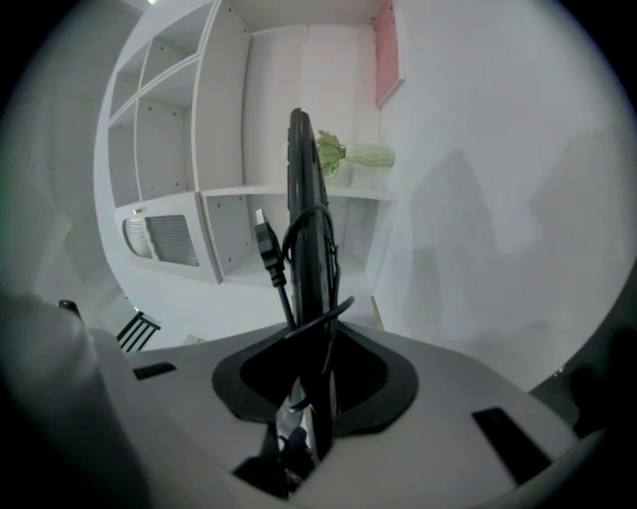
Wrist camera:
Need depth of the keyboard at <305, 249> from the camera. Measure in inches. Roughly is fine.

4 inches

